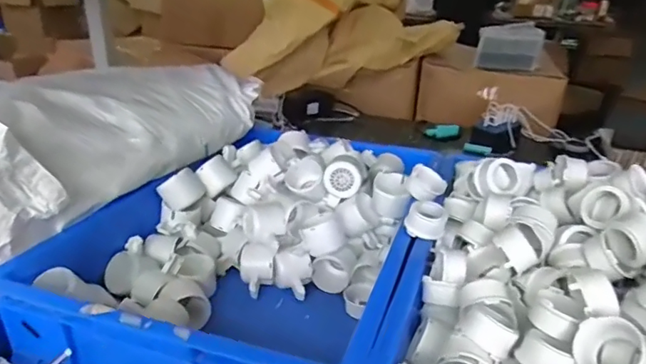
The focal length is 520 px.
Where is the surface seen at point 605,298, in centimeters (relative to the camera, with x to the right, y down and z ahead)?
(24.6, 10.2, 44.8)

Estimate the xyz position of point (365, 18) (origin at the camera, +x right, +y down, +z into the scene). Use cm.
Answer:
(12.6, -48.3, 155.0)

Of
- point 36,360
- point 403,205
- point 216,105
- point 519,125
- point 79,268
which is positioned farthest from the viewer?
point 519,125

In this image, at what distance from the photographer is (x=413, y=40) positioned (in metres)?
1.614

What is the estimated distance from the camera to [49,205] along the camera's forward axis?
23.55 inches

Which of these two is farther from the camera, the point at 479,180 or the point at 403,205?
the point at 403,205

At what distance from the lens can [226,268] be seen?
30.08 inches

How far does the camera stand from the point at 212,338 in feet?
1.580

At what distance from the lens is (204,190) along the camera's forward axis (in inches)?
31.46

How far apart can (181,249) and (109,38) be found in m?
0.701

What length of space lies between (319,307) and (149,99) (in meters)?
0.434

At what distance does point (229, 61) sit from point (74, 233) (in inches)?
33.31

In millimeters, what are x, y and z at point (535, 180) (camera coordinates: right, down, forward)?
(277, -1, 675)

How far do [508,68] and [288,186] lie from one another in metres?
1.164

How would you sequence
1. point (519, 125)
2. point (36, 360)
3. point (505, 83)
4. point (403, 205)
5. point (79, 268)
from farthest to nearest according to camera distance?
point (505, 83)
point (519, 125)
point (403, 205)
point (79, 268)
point (36, 360)

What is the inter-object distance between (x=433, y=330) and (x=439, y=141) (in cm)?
93.3

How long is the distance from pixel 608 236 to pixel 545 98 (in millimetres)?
1125

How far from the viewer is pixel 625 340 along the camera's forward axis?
1.424ft

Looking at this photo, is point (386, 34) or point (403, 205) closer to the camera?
point (403, 205)

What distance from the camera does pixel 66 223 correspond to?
643 mm

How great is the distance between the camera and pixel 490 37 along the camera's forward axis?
178.0 centimetres

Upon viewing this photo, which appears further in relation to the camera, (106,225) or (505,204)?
(106,225)

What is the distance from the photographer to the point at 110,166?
0.701m
